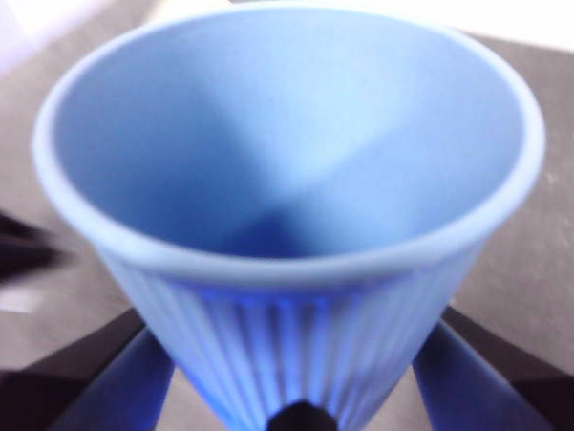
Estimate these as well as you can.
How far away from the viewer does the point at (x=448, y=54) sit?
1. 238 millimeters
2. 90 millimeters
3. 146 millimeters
2
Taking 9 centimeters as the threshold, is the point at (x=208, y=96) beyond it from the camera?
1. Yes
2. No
1
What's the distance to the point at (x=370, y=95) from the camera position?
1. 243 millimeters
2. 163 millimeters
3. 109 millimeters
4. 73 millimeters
3
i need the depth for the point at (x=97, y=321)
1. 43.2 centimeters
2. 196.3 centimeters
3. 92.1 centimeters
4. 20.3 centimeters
1
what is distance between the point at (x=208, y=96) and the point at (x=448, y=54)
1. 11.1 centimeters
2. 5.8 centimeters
2
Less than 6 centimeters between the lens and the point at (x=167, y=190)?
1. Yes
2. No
2
